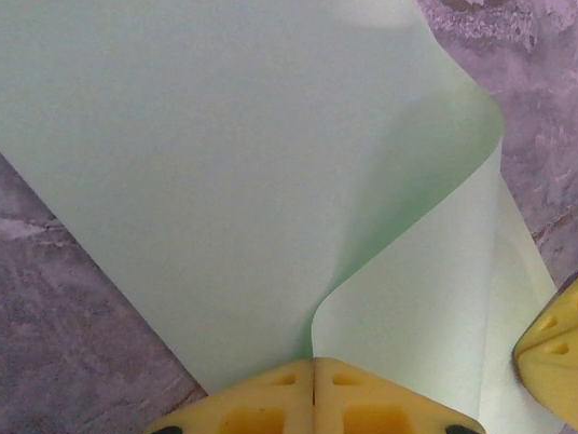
Which object, the spot at <475, 343> or the spot at <288, 355>, has more distance to the camera? Answer in JSON.

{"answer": "spot at <475, 343>"}

How far from the camera would you say the spot at <556, 260> is (inches)? A rough figure will do. Answer in JSON.

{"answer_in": 5}

When you look at this picture and think about how far things are from the camera, which would you say is nearer, the spot at <198, 21> or the spot at <535, 369>? Answer in JSON.

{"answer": "spot at <198, 21>"}

Not the pixel distance, the real one: how far is the spot at <160, 48> from the spot at <556, 260> (inches)? A rough figure will do. Answer in JSON.

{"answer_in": 5}

Give me the range from the camera to the spot at <160, 48>. Answer in inches. A rough figure will do. Answer in JSON.

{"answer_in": 3}

The spot at <231, 139> is how far from the camera (inches)? A rough figure will do. Answer in JSON.

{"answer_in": 3}

Checking: how far is the spot at <231, 139> from the spot at <535, 369> (inches)? A rough figure will do. Answer in JSON.

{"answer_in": 4}

